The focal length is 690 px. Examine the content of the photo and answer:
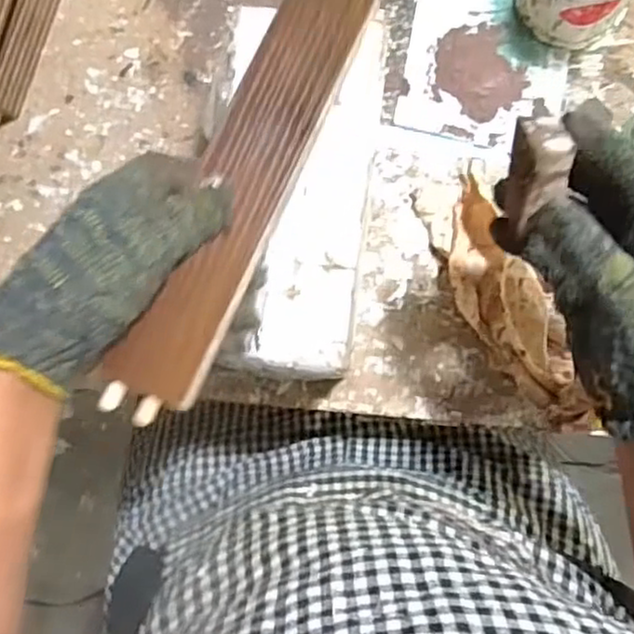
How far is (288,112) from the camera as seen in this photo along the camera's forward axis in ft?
1.24

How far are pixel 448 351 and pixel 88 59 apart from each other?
1.184 feet

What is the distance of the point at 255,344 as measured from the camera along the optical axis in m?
0.41

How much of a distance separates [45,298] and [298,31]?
20.1 cm

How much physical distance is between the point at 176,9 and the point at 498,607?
484mm

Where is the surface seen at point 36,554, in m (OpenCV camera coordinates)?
(-0.545, 0.461, 1.389)

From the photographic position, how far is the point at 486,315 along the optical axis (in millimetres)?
498

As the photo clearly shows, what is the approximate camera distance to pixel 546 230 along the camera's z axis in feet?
1.04

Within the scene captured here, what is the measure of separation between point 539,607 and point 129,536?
40.5cm

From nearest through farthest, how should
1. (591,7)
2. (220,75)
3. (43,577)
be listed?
(220,75)
(591,7)
(43,577)

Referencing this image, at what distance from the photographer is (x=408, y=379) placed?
51.6 centimetres

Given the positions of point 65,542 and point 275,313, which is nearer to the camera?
point 275,313

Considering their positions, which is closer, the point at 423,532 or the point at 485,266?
the point at 423,532

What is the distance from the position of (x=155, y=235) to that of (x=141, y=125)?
22.7 cm

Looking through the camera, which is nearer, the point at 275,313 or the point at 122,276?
the point at 122,276

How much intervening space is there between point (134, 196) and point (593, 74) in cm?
38.1

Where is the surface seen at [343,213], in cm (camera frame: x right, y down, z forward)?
(1.6, -6.3, 41.6)

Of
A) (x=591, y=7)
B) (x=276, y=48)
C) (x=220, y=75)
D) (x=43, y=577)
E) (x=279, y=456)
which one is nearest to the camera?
(x=276, y=48)

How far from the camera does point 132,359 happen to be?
362mm

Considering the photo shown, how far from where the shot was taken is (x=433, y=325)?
519 mm

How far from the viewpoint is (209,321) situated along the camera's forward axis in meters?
0.36

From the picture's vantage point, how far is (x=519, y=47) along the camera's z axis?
1.730 feet

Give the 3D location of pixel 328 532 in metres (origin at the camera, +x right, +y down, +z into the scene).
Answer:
(0.006, 0.100, 0.327)
